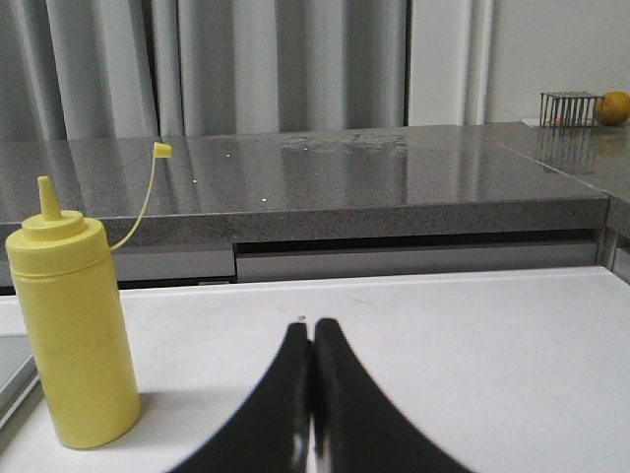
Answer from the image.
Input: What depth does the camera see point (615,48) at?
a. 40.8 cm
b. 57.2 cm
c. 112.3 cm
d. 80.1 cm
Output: c
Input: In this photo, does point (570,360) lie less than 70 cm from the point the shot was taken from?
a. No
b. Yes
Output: b
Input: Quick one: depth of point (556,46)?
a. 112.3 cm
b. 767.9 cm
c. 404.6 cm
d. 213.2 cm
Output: a
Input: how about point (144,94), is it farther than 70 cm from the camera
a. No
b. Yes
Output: b
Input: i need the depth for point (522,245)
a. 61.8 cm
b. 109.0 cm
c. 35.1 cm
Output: a
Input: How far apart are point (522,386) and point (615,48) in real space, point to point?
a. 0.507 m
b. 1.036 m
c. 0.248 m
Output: b
